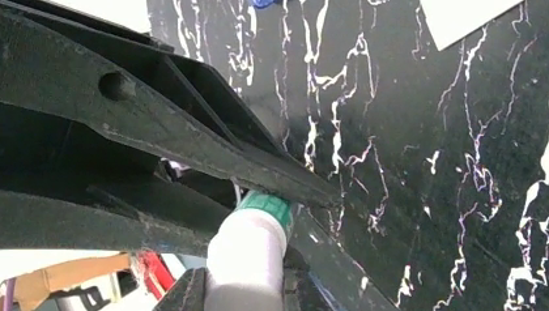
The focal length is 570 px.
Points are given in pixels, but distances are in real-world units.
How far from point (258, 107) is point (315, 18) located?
13.8cm

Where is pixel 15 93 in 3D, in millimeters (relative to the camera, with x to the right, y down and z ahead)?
(-67, -16, 148)

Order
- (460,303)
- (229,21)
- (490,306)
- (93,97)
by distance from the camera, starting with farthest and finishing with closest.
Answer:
(229,21) > (460,303) > (490,306) > (93,97)

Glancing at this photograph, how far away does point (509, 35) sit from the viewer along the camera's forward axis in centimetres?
27.1

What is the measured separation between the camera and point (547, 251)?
0.280 metres

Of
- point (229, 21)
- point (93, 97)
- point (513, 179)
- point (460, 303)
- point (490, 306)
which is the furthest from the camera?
point (229, 21)

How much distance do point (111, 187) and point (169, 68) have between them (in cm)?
4.5

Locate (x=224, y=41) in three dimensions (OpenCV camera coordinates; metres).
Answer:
(-0.048, -0.108, 0.557)

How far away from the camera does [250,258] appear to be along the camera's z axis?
133 mm

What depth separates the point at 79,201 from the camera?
0.558 ft

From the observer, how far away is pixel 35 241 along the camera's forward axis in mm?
166

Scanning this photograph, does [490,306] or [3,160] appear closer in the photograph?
[3,160]

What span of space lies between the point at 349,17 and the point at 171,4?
333 mm

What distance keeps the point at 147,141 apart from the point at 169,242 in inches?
1.33

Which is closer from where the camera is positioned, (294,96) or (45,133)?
(45,133)

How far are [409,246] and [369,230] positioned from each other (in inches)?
1.83

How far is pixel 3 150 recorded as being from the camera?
0.552ft

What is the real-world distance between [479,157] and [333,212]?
0.559 ft

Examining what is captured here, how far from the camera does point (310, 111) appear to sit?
0.450 meters

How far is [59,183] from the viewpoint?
0.578ft

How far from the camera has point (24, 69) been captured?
0.147 metres

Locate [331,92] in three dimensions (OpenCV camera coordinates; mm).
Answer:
(41, -45, 418)

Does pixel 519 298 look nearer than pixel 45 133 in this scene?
No
